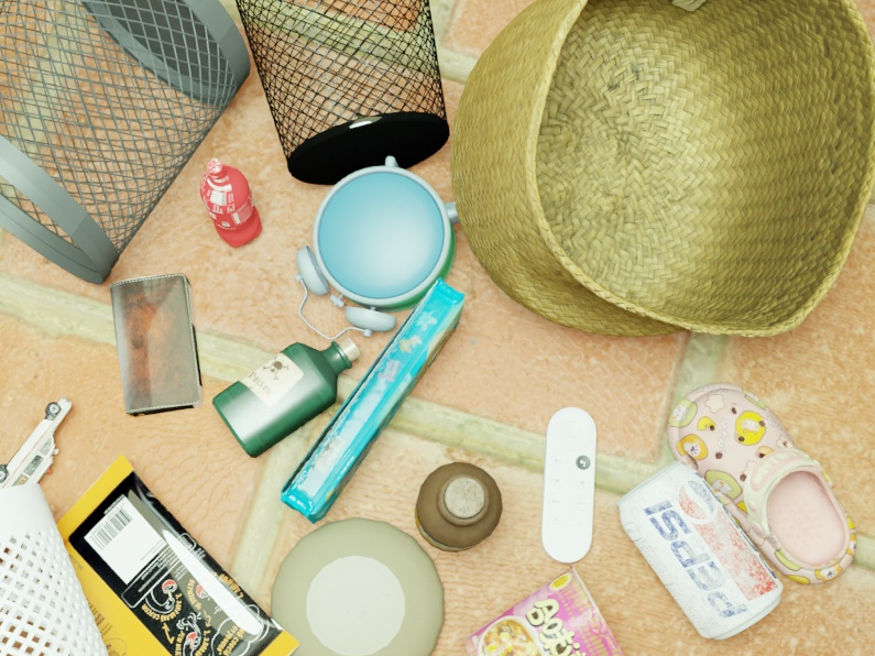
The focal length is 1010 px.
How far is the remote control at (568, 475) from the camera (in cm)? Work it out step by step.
Opposite edges: (572, 407), (565, 563)
Real size across the line of sight ≈ 13.7 cm
Size in pixels = √((572 − 565)² + (563 − 407)²) = 156 px
Depth = focal length × real size / size in pixels = 1010 × 13.7 / 156 = 88.7 cm
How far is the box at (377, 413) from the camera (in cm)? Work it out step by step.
Opposite edges: (454, 287), (296, 511)
Real size across the line of sight ≈ 23.3 cm
Size in pixels = √((454 − 296)² + (511 − 287)²) = 274 px
Depth = focal length × real size / size in pixels = 1010 × 23.3 / 274 = 85.9 cm
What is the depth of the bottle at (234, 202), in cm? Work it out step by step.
Opposite edges: (210, 159), (247, 243)
Real size across the line of sight ≈ 7.9 cm
Size in pixels = √((247 − 210)² + (243 − 159)²) = 92 px
Depth = focal length × real size / size in pixels = 1010 × 7.9 / 92 = 86.7 cm
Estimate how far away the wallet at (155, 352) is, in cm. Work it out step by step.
Opposite edges: (148, 276), (165, 411)
Real size across the line of sight ≈ 12.3 cm
Size in pixels = √((165 − 148)² + (411 − 276)²) = 136 px
Depth = focal length × real size / size in pixels = 1010 × 12.3 / 136 = 91.3 cm
